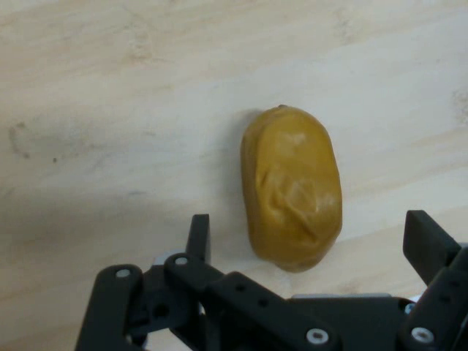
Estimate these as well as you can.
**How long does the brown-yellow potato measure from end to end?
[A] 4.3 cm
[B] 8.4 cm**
[B] 8.4 cm

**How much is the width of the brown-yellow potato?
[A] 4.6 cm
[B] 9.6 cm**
[A] 4.6 cm

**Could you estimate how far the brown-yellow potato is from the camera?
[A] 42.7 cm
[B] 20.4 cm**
[B] 20.4 cm

